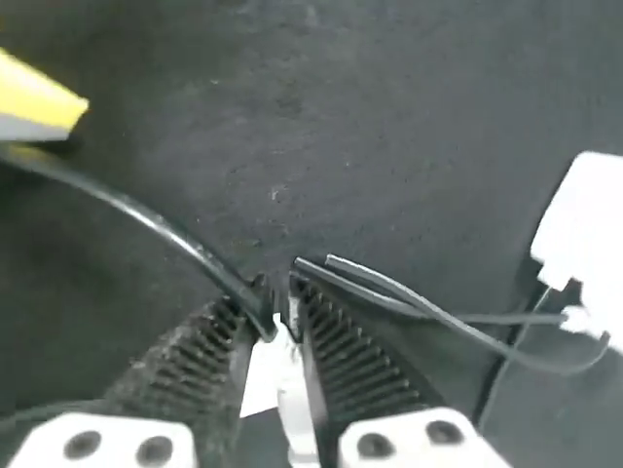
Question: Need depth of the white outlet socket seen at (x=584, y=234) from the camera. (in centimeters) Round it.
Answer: The depth is 19 cm.

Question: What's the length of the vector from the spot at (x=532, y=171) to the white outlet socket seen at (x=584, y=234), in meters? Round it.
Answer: Roughly 0.03 m.

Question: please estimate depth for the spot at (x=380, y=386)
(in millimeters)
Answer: It's about 90 mm away.

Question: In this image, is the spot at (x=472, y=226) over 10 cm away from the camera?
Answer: Yes.

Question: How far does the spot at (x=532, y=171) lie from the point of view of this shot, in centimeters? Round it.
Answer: I'd say 19 cm.

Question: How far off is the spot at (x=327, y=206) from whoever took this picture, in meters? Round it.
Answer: 0.17 m.

